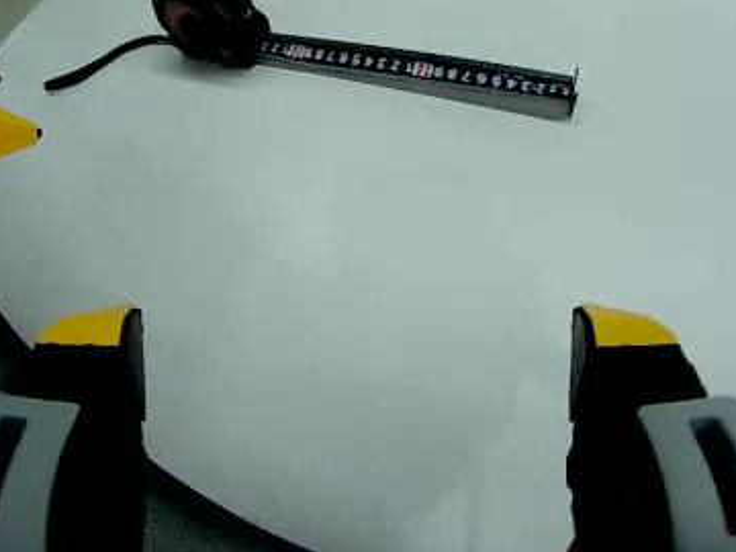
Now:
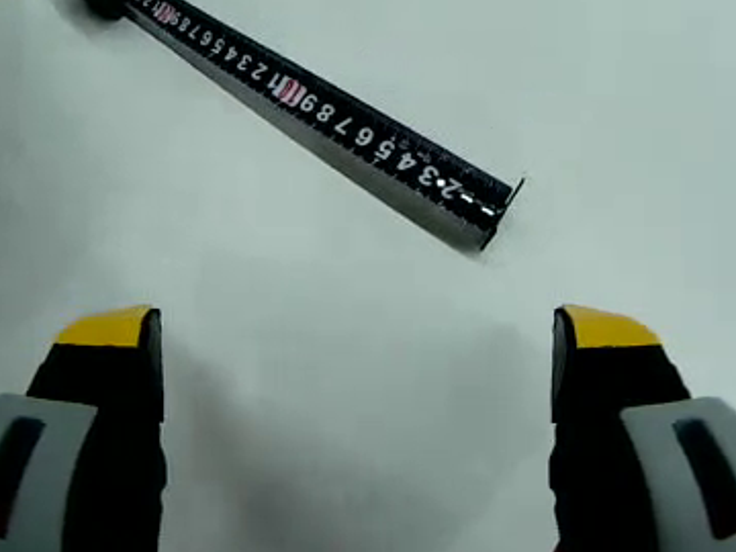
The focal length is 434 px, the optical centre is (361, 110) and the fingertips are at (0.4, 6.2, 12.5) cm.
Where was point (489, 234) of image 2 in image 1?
[572, 105]
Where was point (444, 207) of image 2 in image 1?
[543, 97]
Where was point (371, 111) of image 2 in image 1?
[478, 63]
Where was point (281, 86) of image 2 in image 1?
[415, 69]
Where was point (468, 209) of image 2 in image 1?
[555, 94]
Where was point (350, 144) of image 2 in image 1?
[475, 83]
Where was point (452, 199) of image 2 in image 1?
[544, 93]
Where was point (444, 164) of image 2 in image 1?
[532, 77]
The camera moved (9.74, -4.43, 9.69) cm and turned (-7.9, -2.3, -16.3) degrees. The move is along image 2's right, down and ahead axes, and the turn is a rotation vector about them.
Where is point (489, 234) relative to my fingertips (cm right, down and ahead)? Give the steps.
Match in image 1: (572, 105)
Lens distortion: significant, but it mostly cancels in the depth
With the camera's turn undone = (572, 105) rotated by (7.9, 2.3, 16.3) degrees = (595, 108)
Parallax in y = 108 - 234 = -126 px
Pixels from centre = 108 - 110 = -2 px
Depth = (focal length * move down - pixels from centre * move ahead) / parallax = (434 * (-4.43) - (-2) * 9.69) / (-126) = (-1922.62 - (-19.38)) / (-126) = -1903.24 / (-126) = 15.1 cm
Right of the camera ~ 4.7 cm
Down from the camera ~ 4.6 cm
Offset = (right, down, depth) - fingertips = (4.7, 4.6, 15.1) - (0.4, 6.2, 12.5) = (4.3, -1.6, 2.6) cm
Is that point where the fingertips would close? no
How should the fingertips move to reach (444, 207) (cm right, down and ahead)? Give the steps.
Match in image 1: (543, 97)
Lens distortion: too large to triangulate
Depth by eye ~ 15.4 cm
Right of the camera ~ 3.1 cm
Down from the camera ~ 3.6 cm
Offset = (right, down, depth) - fingertips = (3.1, 3.6, 15.4) - (0.4, 6.2, 12.5) = (2.7, -2.6, 2.9) cm
Is that point where the fingertips would close? no
